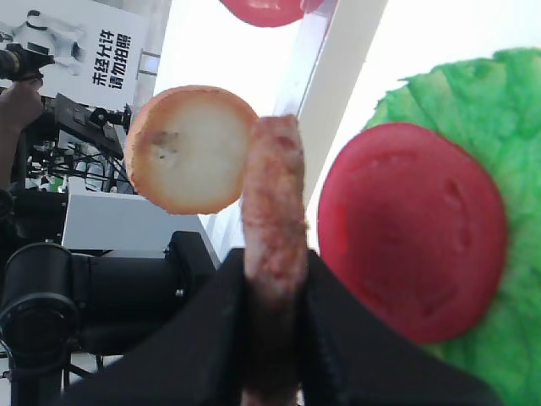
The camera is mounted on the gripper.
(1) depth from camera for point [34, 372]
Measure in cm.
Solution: 36.6 cm
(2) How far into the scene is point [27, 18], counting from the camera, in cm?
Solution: 241.7 cm
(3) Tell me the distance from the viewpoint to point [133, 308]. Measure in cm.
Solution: 39.8 cm
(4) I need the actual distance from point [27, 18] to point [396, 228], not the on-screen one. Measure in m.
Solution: 2.884 m
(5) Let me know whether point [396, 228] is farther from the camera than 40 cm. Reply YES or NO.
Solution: NO
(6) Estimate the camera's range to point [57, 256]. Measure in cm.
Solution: 40.3 cm
